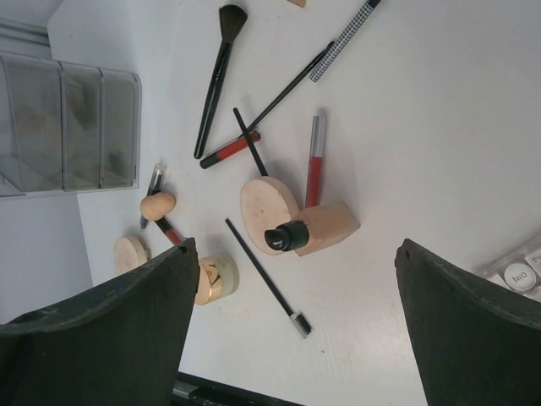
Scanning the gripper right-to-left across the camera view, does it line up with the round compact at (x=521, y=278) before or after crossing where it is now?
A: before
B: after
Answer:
A: before
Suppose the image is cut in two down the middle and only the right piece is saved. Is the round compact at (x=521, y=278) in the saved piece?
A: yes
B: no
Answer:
A: yes
